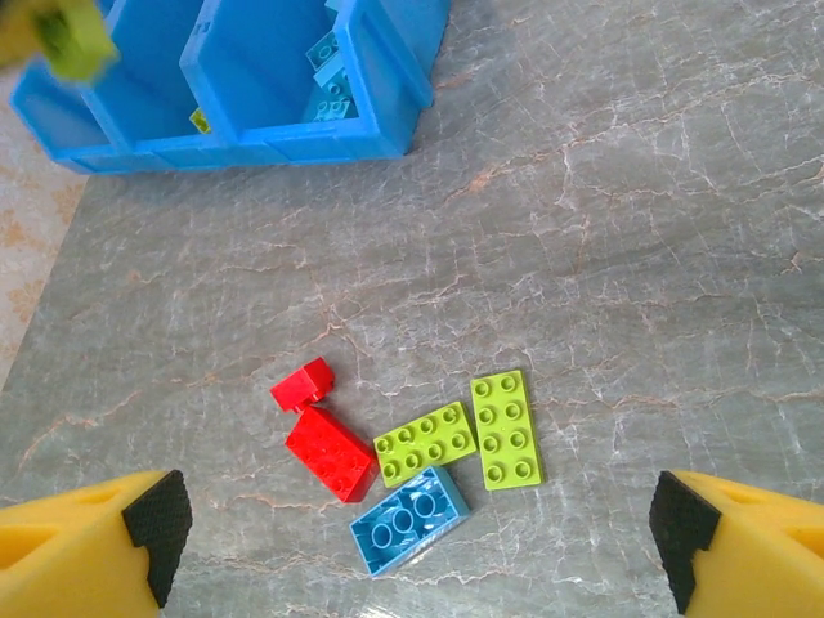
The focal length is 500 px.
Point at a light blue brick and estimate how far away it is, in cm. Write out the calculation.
Pixel: (408, 519)
Edge pixels: (359, 553), (457, 488)
Apparent size = sqrt((457 - 359)^2 + (553 - 488)^2) = 118 px
Actual size ≈ 6.8 cm
Distance = focal length * actual size / apparent size = 500 * 6.8 / 118 = 28.8 cm
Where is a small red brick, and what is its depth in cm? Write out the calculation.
Pixel: (303, 383)
Edge pixels: (278, 405), (331, 370)
Apparent size = sqrt((331 - 278)^2 + (405 - 370)^2) = 64 px
Actual size ≈ 4.2 cm
Distance = focal length * actual size / apparent size = 500 * 4.2 / 64 = 32.8 cm
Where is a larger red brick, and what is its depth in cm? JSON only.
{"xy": [331, 451], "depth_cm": 32.2}
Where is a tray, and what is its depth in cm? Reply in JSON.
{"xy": [296, 139], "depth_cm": 38.1}
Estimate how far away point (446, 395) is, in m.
0.318
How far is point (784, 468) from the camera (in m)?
0.230
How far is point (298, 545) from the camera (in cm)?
33.3
